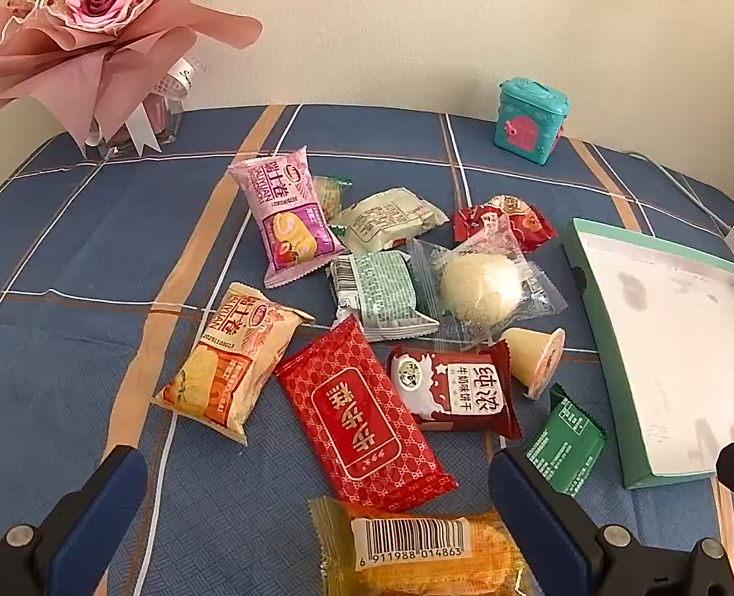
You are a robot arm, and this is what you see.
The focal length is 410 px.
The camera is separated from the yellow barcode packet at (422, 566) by 0.14 meters.
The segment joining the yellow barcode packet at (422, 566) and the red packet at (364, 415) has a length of 0.09 meters.
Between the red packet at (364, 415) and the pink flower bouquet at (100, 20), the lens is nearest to the red packet.
